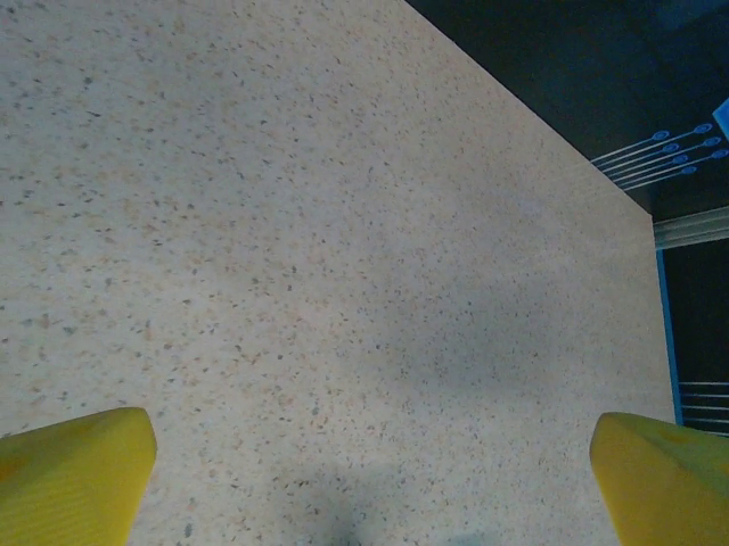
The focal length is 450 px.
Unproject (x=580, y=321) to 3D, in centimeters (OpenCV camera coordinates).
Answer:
(24.7, 5.6, 50.5)

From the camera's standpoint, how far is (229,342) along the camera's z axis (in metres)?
0.232

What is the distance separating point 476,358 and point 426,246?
0.103 meters

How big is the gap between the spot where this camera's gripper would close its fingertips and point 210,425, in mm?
153

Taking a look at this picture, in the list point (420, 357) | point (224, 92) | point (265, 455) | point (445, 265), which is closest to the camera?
point (265, 455)

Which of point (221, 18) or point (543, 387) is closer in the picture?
point (221, 18)

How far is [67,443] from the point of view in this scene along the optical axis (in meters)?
0.074

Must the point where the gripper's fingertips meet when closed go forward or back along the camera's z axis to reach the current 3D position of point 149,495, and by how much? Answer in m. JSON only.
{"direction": "forward", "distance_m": 0.103}

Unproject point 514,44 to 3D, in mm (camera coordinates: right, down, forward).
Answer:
(147, -224, 431)

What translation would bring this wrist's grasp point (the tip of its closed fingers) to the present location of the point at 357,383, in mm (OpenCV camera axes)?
(-6, 37, 189)

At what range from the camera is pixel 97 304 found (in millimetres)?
196

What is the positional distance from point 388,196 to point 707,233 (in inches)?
26.45

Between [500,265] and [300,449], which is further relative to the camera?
[500,265]

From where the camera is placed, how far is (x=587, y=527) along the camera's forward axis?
436mm

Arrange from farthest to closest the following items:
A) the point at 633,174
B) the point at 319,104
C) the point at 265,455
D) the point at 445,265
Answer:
the point at 633,174
the point at 445,265
the point at 319,104
the point at 265,455

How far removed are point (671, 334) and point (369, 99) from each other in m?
0.690

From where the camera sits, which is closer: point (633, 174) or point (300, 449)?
point (300, 449)

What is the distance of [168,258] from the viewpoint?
0.219 m

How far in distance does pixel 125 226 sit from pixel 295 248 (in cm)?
9.4

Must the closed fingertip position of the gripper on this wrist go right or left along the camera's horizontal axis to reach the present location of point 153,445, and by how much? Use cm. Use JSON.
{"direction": "left", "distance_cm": 4.7}

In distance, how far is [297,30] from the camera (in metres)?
0.301

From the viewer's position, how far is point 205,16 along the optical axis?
0.255m

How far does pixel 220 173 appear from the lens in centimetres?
24.5

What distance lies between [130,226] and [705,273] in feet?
2.808

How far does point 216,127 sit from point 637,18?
39.0 centimetres

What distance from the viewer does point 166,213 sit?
0.222 m

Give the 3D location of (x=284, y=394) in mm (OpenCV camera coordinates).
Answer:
(-45, 68, 247)
